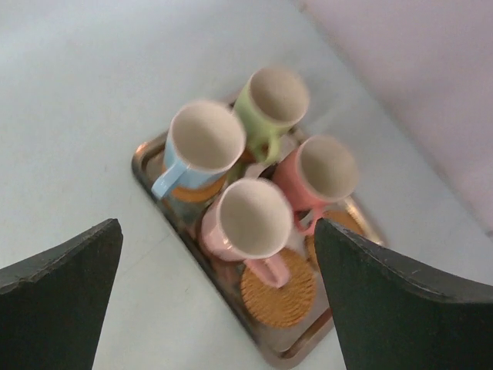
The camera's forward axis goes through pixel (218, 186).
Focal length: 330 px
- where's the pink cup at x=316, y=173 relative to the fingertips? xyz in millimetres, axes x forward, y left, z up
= [274, -127, 33]
